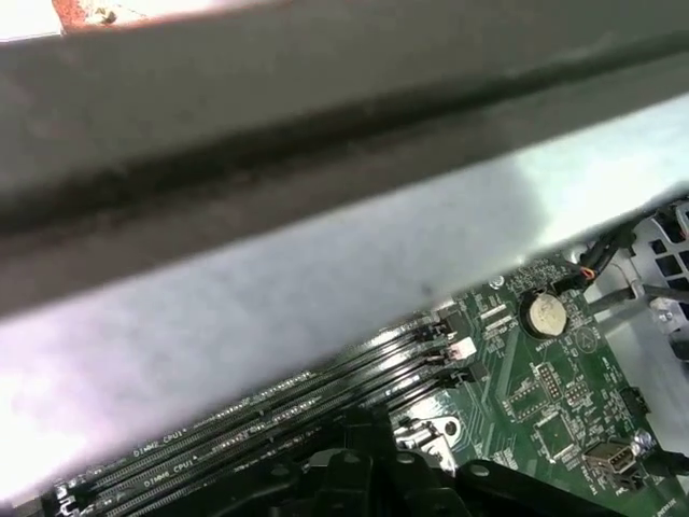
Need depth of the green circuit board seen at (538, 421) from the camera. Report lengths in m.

0.186 m from the camera.

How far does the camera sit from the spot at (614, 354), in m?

Maybe 0.223 m.

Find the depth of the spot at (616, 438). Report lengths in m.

Roughly 0.191 m.

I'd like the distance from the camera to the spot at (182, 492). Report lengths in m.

I'd estimate 0.144 m.

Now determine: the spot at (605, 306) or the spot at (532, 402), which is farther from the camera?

The spot at (605, 306) is further away.

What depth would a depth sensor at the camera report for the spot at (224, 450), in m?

Around 0.150 m.

